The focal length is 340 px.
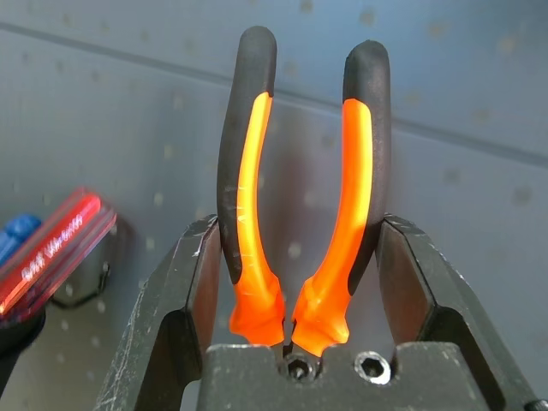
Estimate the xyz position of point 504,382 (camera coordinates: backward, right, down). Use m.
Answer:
(-0.066, 0.046, 0.035)

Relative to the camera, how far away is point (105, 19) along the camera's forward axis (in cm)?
17.0

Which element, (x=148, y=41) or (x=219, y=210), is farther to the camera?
(x=148, y=41)

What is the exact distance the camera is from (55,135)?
19.2cm

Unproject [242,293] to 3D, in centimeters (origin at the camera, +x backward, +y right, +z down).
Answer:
(-11.9, -1.0, 3.1)

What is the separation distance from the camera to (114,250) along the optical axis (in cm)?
18.8

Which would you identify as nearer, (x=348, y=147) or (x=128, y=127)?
(x=348, y=147)

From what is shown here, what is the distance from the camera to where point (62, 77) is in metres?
0.185

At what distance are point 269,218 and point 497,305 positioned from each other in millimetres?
99

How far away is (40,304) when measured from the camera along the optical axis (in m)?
0.148

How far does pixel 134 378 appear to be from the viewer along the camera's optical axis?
0.067m

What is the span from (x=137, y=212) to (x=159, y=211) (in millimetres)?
14

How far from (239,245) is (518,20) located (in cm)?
12.5

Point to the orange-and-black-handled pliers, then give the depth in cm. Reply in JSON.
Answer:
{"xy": [355, 180], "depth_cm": 11.8}

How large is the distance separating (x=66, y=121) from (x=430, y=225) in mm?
195

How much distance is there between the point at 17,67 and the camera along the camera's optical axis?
19.6 centimetres

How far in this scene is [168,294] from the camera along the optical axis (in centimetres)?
8.8
